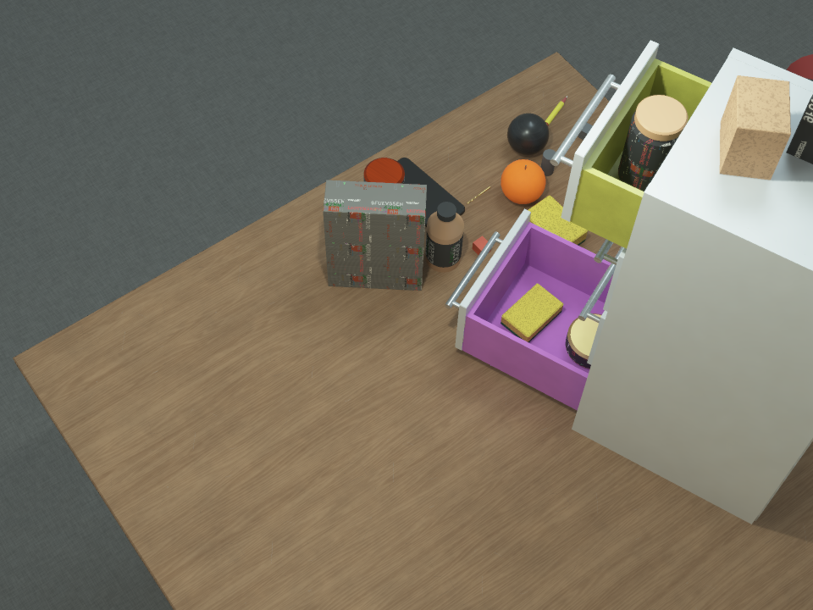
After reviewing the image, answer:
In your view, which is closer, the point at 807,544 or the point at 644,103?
the point at 644,103

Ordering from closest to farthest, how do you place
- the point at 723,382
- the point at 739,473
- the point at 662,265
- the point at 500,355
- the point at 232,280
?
the point at 662,265 → the point at 723,382 → the point at 739,473 → the point at 500,355 → the point at 232,280

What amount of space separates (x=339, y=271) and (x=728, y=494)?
2.250ft

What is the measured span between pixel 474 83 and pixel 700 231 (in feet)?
7.037

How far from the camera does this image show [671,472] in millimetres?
1801

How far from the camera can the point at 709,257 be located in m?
1.375

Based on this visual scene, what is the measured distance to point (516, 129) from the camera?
2089 mm

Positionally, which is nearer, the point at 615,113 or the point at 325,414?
the point at 615,113

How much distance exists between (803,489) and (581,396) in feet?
1.173

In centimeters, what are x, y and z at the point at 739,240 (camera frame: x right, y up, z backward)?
(36.1, 7.0, -132.4)

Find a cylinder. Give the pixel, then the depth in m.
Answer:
(545, 162), 2.086 m

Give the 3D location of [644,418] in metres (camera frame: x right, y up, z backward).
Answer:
(0.336, -0.161, -1.725)

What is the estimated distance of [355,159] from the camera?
3.273m

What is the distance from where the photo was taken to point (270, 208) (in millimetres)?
3184

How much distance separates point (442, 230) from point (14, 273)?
154.8 centimetres

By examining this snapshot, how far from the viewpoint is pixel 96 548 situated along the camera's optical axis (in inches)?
106.25

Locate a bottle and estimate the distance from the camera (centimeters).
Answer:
(444,238), 192.8 centimeters

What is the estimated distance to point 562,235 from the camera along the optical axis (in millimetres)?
2014

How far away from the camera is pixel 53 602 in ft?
8.642
